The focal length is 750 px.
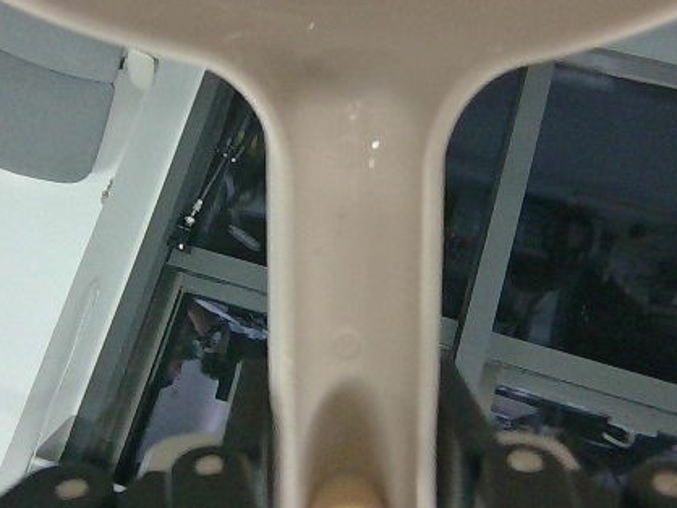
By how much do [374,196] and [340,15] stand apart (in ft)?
0.141

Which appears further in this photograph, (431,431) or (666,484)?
(431,431)

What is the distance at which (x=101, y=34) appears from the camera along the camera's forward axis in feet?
0.433

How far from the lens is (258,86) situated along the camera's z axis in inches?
5.30

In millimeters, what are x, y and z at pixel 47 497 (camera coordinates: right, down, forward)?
(-37, 31, 95)

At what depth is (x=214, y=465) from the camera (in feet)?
0.334

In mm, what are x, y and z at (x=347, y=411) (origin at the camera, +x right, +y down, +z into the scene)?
(1, 27, 130)

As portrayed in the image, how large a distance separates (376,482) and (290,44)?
0.081m

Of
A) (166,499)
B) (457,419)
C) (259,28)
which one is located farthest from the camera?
(259,28)

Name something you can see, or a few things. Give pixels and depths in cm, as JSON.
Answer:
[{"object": "white dustpan", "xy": [350, 241], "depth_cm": 13.1}]

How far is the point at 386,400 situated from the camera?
0.425 feet

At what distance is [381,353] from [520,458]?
0.032m

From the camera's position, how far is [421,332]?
5.17 inches

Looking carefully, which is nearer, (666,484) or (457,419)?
(666,484)

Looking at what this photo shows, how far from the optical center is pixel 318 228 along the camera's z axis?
13.1cm

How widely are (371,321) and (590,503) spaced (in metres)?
0.044

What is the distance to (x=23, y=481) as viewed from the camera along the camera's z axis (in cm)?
9.8

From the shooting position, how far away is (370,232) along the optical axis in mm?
131
